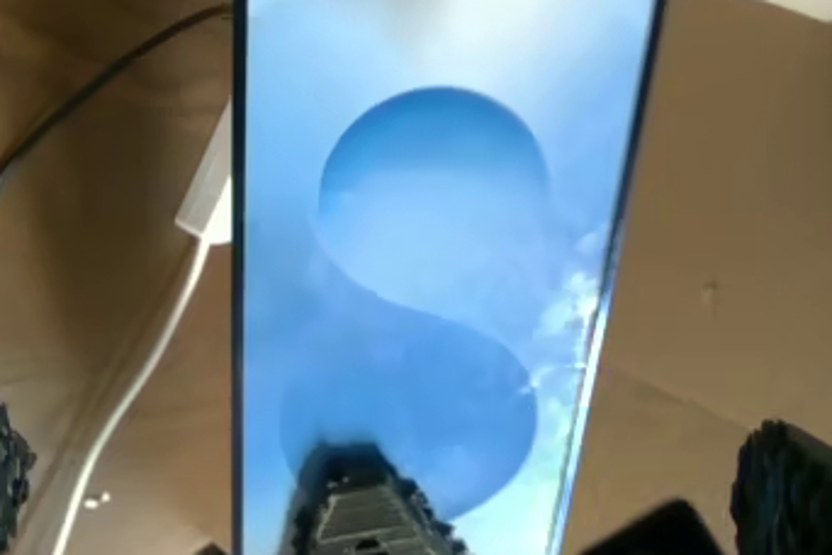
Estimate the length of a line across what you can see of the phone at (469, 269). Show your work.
Real size ≈ 7.4 cm
Opposite edges: (234, 261), (611, 274)
Size in pixels = √((611 − 234)² + (274 − 261)²) = 377 px
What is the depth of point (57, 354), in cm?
45.1
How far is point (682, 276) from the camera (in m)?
0.801
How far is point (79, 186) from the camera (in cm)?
40.4
